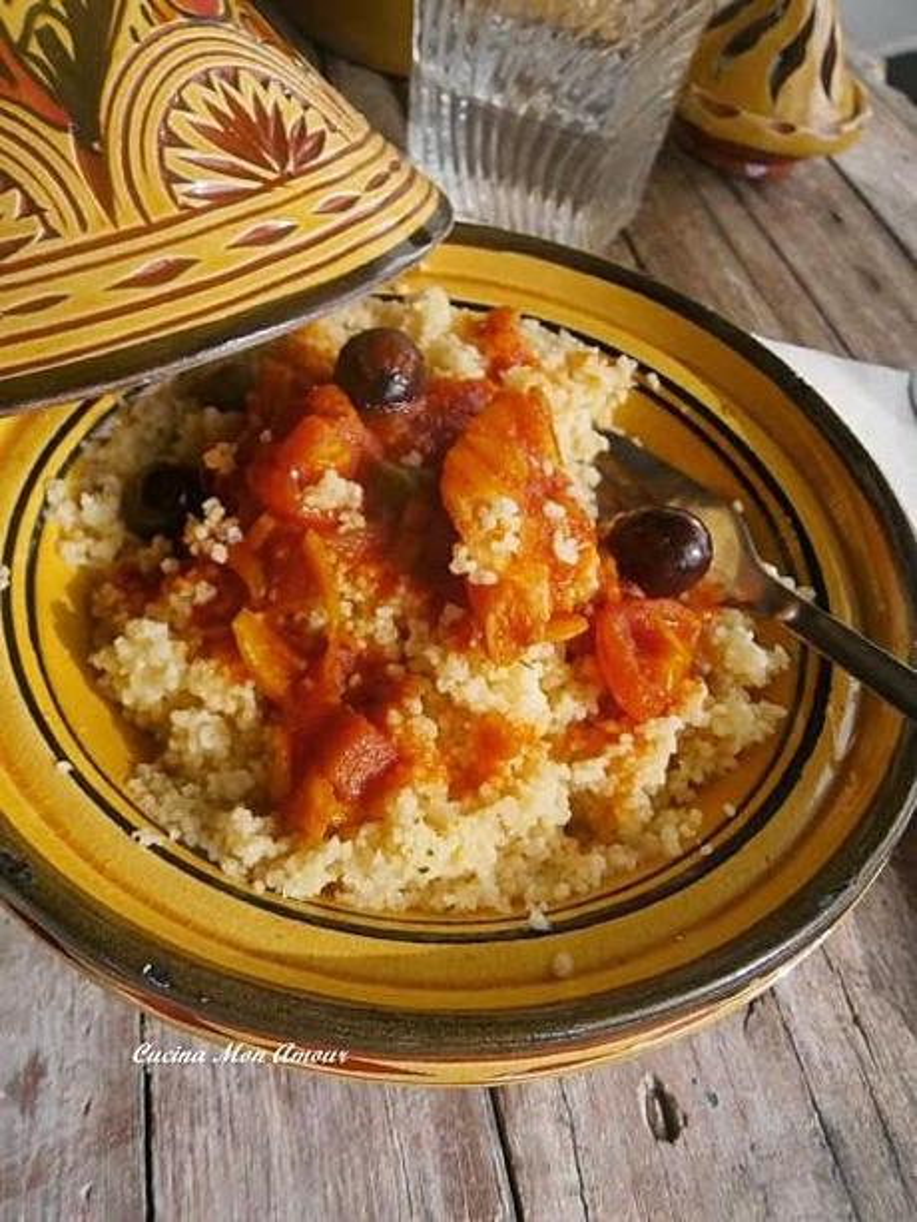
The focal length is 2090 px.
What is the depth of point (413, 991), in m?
0.372
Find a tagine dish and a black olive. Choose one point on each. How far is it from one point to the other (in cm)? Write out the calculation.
Tagine dish: at (407, 618), depth ≈ 42.6 cm
Black olive: at (660, 549), depth ≈ 43.1 cm
Gap in the image plane ≈ 5.4 cm
Depth gap = 43.1 - 42.6 = 0.5 cm
Distance = √(gap in the image plane² + depth gap²) = √(5.4² + 0.5²) = 5.4 cm
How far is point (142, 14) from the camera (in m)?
0.378
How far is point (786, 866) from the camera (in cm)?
39.6
